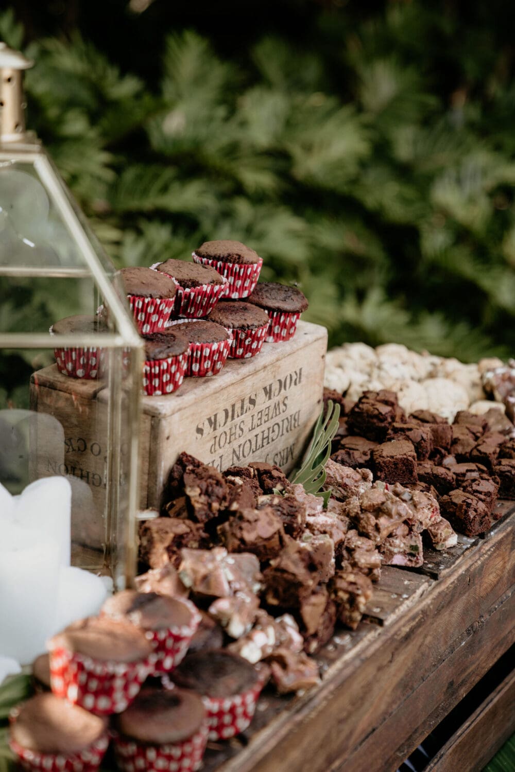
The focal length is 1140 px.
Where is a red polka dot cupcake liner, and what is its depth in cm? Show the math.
Pixel: (97, 681)
Endpoints: (50, 676), (140, 685)
Apparent span = √((140 − 50)² + (685 − 676)²) = 90 px
Physical span ≈ 5.9 cm
Distance = focal length × physical span / apparent span = 1140 × 5.9 / 90 = 74.7 cm
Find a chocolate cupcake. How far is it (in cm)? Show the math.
Pixel: (100, 664)
Endpoints: (50, 669), (156, 658)
Apparent span = √((156 − 50)² + (669 − 658)²) = 107 px
Physical span ≈ 7.0 cm
Distance = focal length × physical span / apparent span = 1140 × 7.0 / 107 = 74.6 cm
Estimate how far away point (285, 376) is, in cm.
109.6
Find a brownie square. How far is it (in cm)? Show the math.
Pixel: (465, 512)
Endpoints: (444, 496), (487, 528)
Apparent span = √((487 − 444)² + (528 − 496)²) = 54 px
Physical span ≈ 4.9 cm
Distance = focal length × physical span / apparent span = 1140 × 4.9 / 54 = 103.4 cm
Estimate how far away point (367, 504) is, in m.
0.997
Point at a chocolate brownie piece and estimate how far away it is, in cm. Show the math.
Pixel: (168, 540)
Endpoints: (140, 548), (202, 529)
Apparent span = √((202 − 140)² + (548 − 529)²) = 65 px
Physical span ≈ 5.1 cm
Distance = focal length × physical span / apparent span = 1140 × 5.1 / 65 = 89.4 cm
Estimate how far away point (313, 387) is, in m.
1.155
